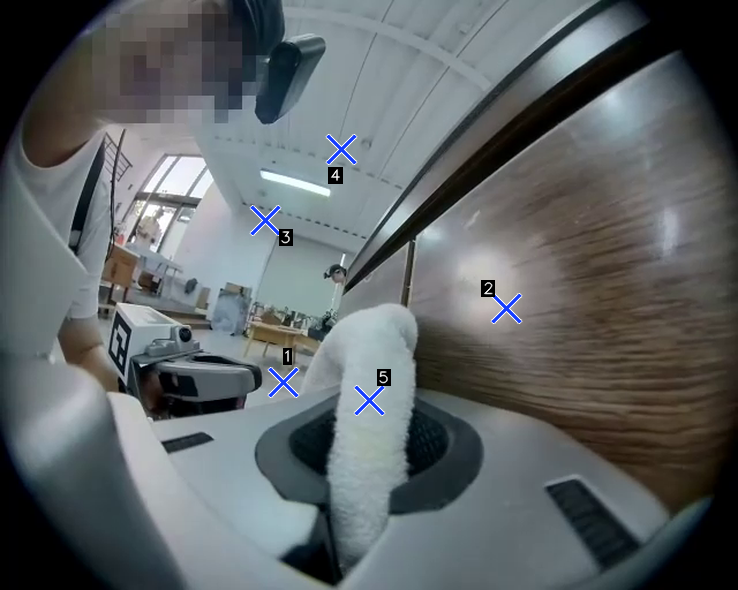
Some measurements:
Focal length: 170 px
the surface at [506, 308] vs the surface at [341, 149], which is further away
the surface at [341, 149]

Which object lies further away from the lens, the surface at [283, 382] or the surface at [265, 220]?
the surface at [265, 220]

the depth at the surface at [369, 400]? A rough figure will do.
55 mm

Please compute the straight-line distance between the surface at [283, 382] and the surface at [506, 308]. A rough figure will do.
1755 mm

